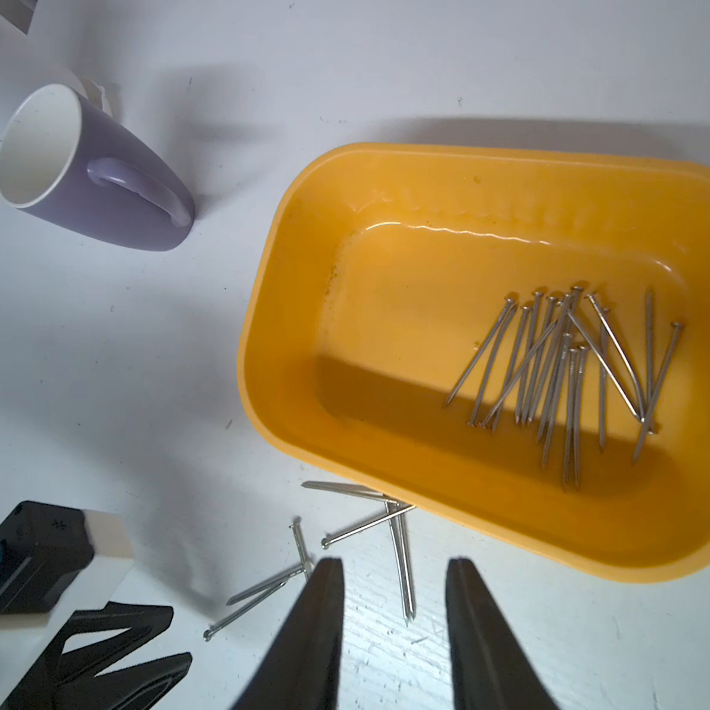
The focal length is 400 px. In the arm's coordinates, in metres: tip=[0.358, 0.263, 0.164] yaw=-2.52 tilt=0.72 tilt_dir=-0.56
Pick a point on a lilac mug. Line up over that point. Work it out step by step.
Lilac mug: at (80, 173)
Going straight down, the gripper lands at: (456, 512)
Gap right in the image ≈ -0.222 m
Gap up in the image ≈ 0.176 m
Image right, in the arm's axes = (cos(yaw), sin(yaw)) = (cos(-2.52), sin(-2.52)) = (-0.813, -0.582)
Image up, in the arm's axes = (-sin(yaw), cos(yaw)) = (0.582, -0.813)
Move = gap right × image right + gap up × image up = -0.222 × (-0.813, -0.582) + 0.176 × (0.582, -0.813) = (0.283, -0.014) m
Target = tip + move = (0.358, 0.263) + (0.283, -0.014) = (0.641, 0.249) m
Distance to move = √(0.283² + (-0.014)²) = 0.283 m
Lined up before moving (within 0.02 m)? 0.283 ≥ 0.02, so no
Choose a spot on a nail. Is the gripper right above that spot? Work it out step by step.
Nail: at (510, 302)
Going straight down, the gripper lands at: (456, 512)
Gap right in the image ≈ 0.025 m
Gap up in the image ≈ 0.106 m
Image right, in the arm's axes = (cos(yaw), sin(yaw)) = (cos(-2.52), sin(-2.52)) = (-0.813, -0.582)
Image up, in the arm's axes = (-sin(yaw), cos(yaw)) = (0.582, -0.813)
Move = gap right × image right + gap up × image up = 0.025 × (-0.813, -0.582) + 0.106 × (0.582, -0.813) = (0.041, -0.101) m
Target = tip + move = (0.358, 0.263) + (0.041, -0.101) = (0.399, 0.162) m
Distance to move = √(0.041² + (-0.101)²) = 0.109 m
Lined up (within 0.02 m)? 0.109 ≥ 0.02, so no
